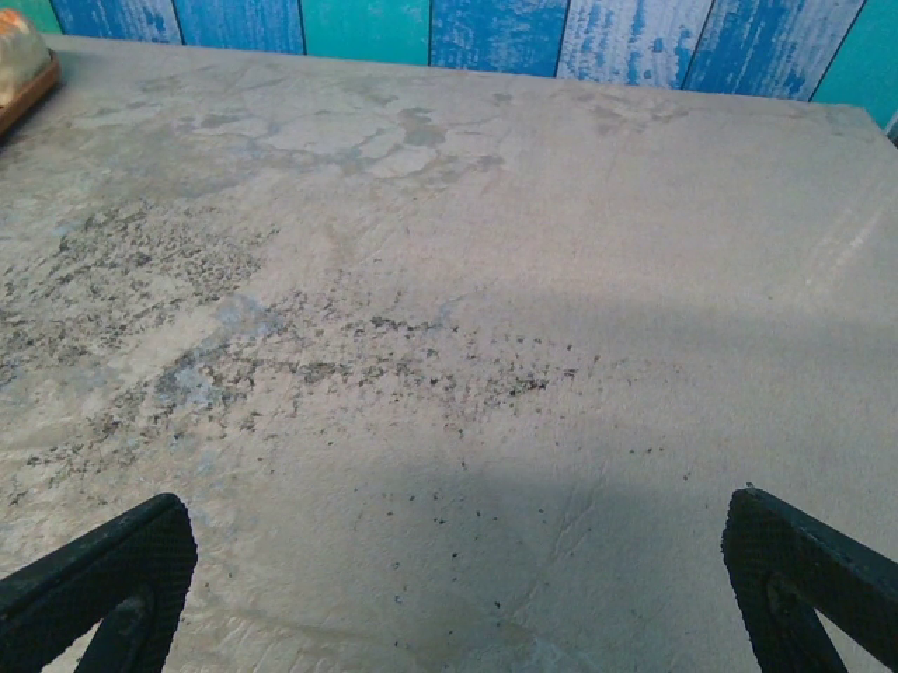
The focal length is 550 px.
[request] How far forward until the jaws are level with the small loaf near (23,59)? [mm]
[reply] 284 millimeters
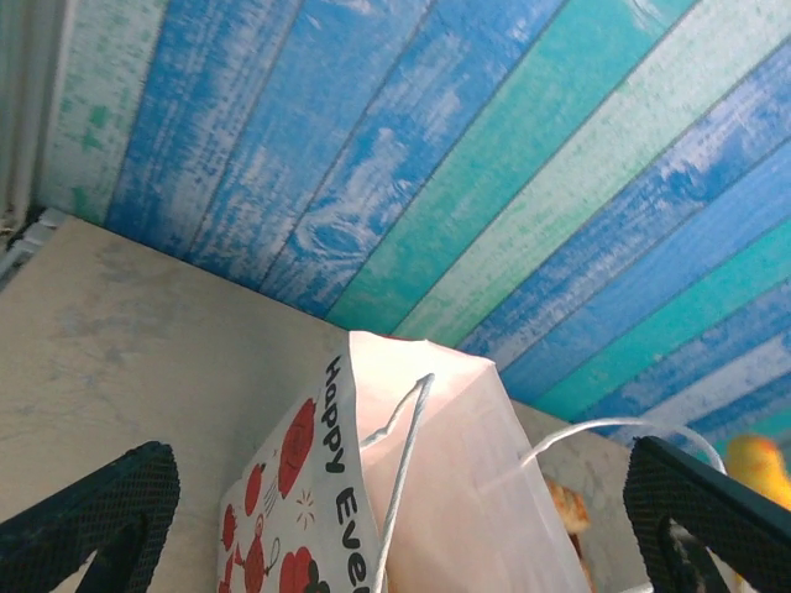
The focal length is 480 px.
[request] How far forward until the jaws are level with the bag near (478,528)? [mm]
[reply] 142 millimeters
